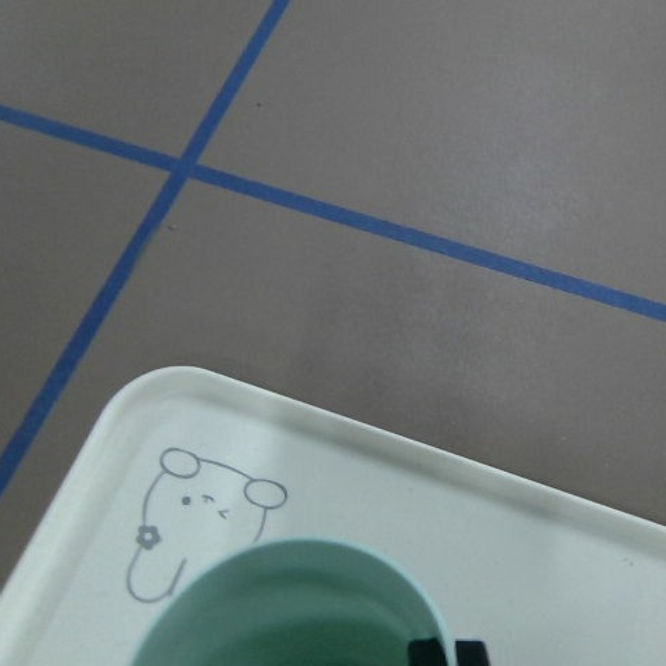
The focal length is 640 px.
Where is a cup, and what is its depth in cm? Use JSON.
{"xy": [296, 612], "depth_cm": 20.4}
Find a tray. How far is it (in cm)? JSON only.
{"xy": [573, 541], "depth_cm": 25.3}
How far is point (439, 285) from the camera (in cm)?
30.7
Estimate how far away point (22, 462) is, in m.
0.264
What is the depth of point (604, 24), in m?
0.389
